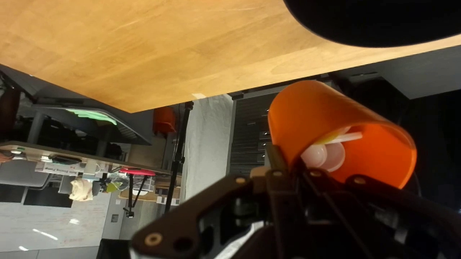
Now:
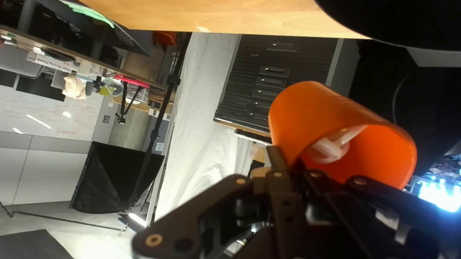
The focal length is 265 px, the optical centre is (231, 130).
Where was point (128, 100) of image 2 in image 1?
[135, 192]
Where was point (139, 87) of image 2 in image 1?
[145, 177]
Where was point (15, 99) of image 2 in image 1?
[22, 214]
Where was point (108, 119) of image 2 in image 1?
[117, 218]
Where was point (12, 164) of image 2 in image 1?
out of view
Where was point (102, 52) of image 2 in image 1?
[106, 150]
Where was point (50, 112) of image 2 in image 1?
[57, 221]
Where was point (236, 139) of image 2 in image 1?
hidden
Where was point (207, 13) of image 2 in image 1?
[200, 78]
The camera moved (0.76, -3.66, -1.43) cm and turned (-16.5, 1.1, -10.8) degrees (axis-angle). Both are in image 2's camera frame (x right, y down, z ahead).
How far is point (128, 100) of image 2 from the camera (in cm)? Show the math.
Match in image 1: (135, 192)
Lens distortion: small
Corrected for the turn = (135, 192) rotated by (16.5, -1.1, 10.8) degrees = (128, 96)
Shift in y = 96 − 100 = -4 px, too small to triangulate
Estimated depth ≈ 277.5 cm
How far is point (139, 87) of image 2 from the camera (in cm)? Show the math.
Match in image 1: (145, 177)
Lens distortion: small
Corrected for the turn = (145, 177) rotated by (16.5, -1.1, 10.8) degrees = (139, 83)
Shift in y = 83 − 87 = -4 px, too small to triangulate
Estimated depth ≈ 253.7 cm
